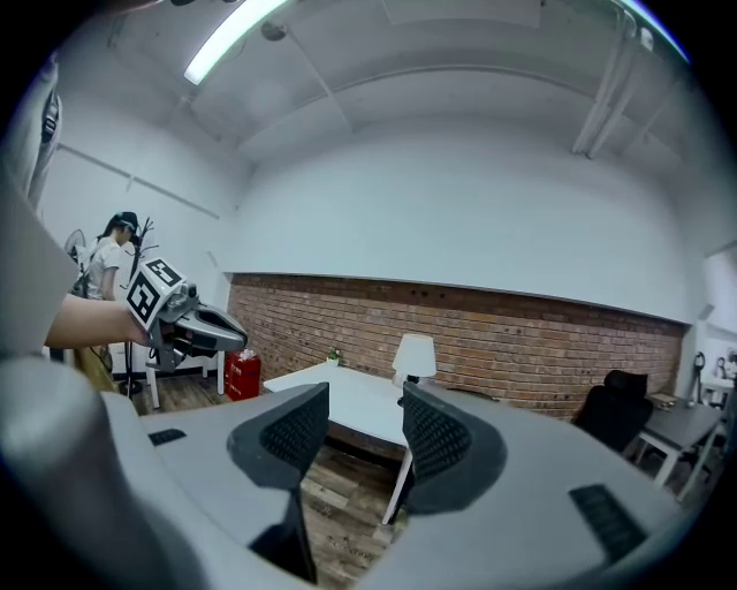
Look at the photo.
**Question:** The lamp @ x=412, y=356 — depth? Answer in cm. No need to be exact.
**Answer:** 75 centimeters.

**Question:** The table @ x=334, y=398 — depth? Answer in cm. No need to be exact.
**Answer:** 79 centimeters.

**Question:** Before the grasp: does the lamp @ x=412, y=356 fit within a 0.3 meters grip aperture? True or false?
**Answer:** True.

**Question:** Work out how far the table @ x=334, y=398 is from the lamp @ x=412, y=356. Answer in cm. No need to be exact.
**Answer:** 44 centimeters.

